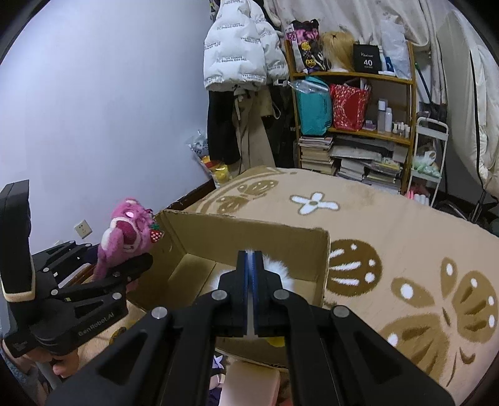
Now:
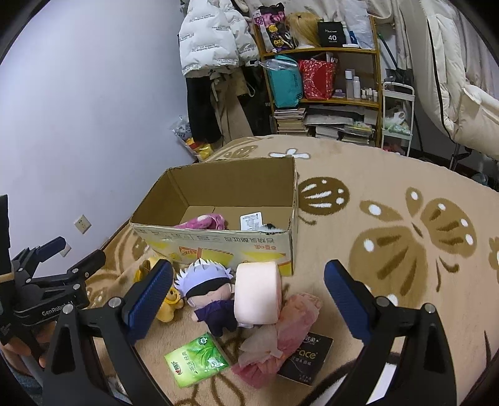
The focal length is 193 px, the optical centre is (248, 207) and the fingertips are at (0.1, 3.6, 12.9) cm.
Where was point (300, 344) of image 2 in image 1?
out of view
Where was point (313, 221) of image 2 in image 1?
[334, 304]
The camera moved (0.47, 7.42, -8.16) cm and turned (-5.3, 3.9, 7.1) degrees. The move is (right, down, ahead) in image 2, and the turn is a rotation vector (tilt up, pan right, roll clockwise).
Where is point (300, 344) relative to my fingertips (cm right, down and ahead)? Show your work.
Same point in image 1: out of view, so can't triangulate
Depth by eye ≈ 17.2 cm
Right of the camera ≈ 5.8 cm
Down from the camera ≈ 15.4 cm
From the fingertips = (right, down, depth) - fingertips = (5.8, 15.4, 17.2) - (0.1, 3.6, 12.9) = (5.7, 11.8, 4.3) cm
If I closed now, would that point be between the fingertips? no
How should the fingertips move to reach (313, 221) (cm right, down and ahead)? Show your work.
Same point in image 1: (334, 304)
Lens distortion: too large to triangulate
Depth by eye ≈ 32.8 cm
Right of the camera ≈ 11.5 cm
Down from the camera ≈ 2.6 cm
From the fingertips = (right, down, depth) - fingertips = (11.5, 2.6, 32.8) - (0.1, 3.6, 12.9) = (11.4, -1.0, 19.9) cm
If I closed now, would that point be between the fingertips? no
